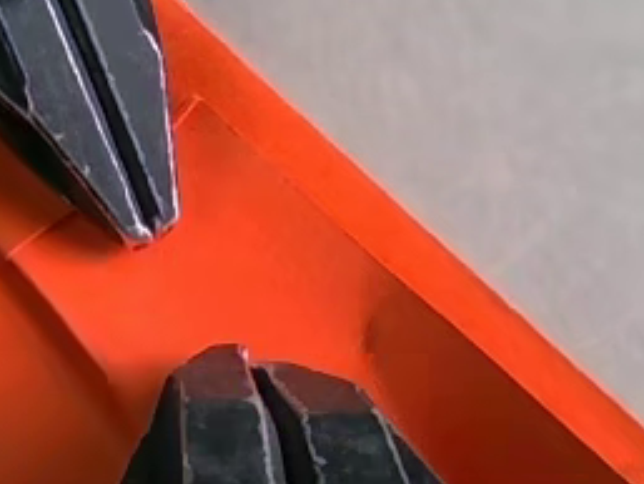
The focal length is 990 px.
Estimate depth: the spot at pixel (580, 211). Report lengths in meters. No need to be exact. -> The depth is 0.12m.
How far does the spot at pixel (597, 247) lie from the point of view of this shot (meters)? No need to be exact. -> About 0.12m from the camera.
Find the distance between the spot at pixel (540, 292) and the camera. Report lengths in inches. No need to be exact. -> I'd say 5in.
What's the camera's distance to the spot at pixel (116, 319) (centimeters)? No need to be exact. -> Looks like 12cm.
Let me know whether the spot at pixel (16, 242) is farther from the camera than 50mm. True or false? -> true
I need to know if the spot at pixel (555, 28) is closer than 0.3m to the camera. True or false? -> true
